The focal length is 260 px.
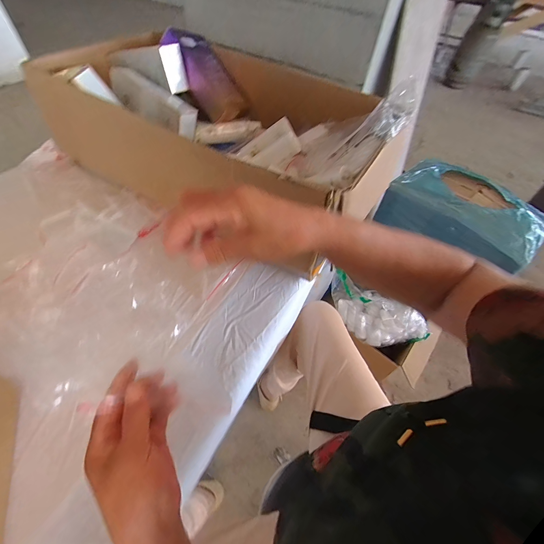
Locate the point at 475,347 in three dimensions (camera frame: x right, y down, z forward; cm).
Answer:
(19.1, 7.1, 24.8)

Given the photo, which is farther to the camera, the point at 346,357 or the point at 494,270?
the point at 346,357

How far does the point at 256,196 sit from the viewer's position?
216 millimetres

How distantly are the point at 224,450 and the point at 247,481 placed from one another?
0.368ft

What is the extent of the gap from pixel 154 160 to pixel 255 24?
24.93 inches

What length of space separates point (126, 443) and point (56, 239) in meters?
0.462

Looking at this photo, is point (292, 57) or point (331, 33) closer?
point (331, 33)

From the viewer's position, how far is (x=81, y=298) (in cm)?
42.1

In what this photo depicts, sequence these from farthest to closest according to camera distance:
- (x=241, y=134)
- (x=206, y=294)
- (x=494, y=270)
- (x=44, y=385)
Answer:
(x=241, y=134) > (x=206, y=294) > (x=44, y=385) > (x=494, y=270)

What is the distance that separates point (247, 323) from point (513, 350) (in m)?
0.350

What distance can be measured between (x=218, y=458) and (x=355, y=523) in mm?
787

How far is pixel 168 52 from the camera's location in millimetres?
542

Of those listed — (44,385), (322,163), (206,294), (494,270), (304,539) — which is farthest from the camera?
(322,163)

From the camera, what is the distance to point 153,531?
20.2cm

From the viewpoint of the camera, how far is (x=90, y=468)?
21.0 cm

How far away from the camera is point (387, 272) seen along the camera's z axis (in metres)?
0.278

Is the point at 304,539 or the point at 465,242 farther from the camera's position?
the point at 465,242

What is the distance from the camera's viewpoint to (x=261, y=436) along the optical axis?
884 mm

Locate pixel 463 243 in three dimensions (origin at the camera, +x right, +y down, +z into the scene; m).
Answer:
(0.542, -0.081, 0.748)

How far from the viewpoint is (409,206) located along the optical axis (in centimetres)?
79.5

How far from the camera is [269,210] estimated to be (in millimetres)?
217

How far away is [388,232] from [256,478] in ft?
2.976

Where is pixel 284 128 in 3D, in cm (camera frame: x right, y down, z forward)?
(2.5, -28.4, 52.4)
